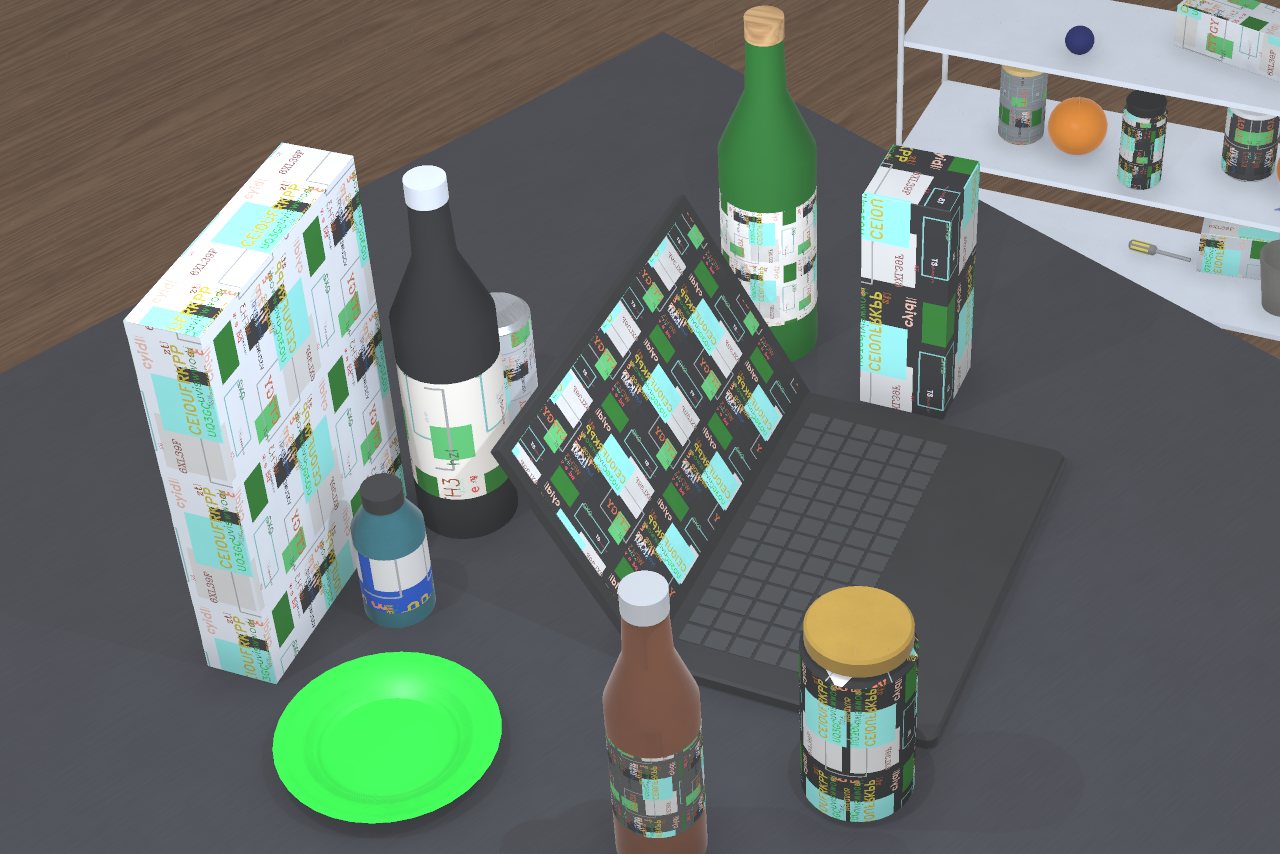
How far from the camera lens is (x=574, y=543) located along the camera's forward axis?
162.1cm

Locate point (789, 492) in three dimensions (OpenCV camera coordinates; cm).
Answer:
(11.2, 4.9, 178.0)

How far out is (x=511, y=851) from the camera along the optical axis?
1546 millimetres

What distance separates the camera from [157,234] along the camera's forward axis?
12.149ft

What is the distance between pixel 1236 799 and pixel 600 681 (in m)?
0.437

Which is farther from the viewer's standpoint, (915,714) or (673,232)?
(673,232)

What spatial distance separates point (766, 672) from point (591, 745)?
0.132 metres

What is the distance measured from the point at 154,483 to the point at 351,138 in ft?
6.903

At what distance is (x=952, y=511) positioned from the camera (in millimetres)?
1754

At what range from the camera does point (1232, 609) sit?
1.679 metres

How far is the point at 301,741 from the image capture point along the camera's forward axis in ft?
5.298

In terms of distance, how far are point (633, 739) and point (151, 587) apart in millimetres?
482

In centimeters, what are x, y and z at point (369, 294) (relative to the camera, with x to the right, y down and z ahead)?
(-19.2, -9.4, 168.4)

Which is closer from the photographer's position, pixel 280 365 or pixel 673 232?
pixel 280 365

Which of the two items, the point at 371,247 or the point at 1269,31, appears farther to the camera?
the point at 1269,31

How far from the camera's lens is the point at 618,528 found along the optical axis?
1658 mm

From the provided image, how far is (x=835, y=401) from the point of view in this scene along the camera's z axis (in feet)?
6.095
